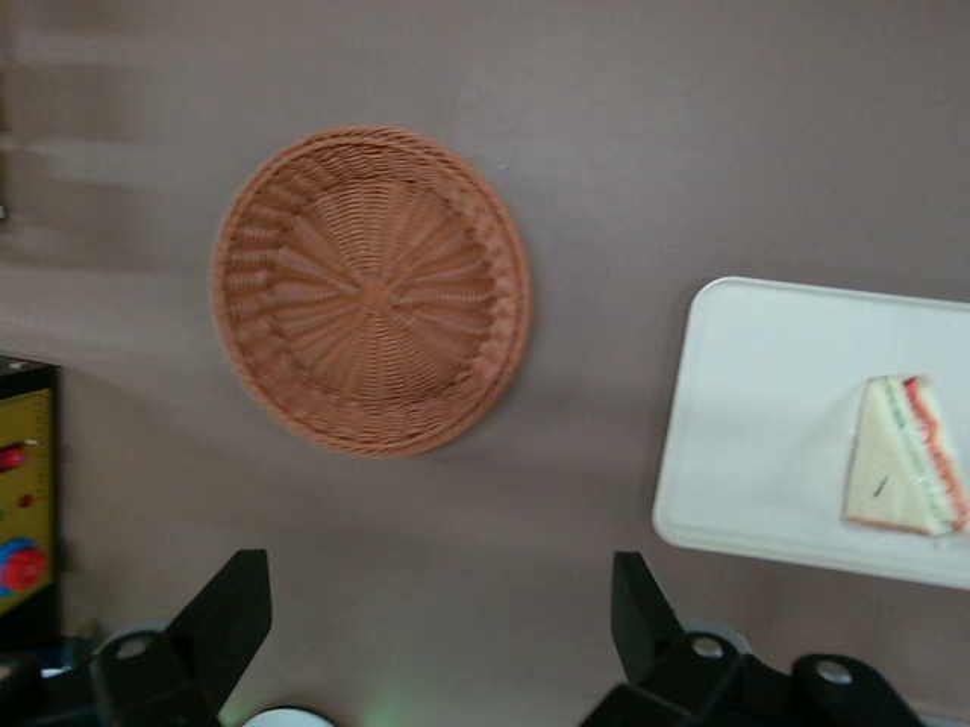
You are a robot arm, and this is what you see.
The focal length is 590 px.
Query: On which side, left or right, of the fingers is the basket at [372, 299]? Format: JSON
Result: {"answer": "left"}
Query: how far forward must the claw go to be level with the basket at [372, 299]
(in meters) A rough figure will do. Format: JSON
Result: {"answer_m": 0.41}
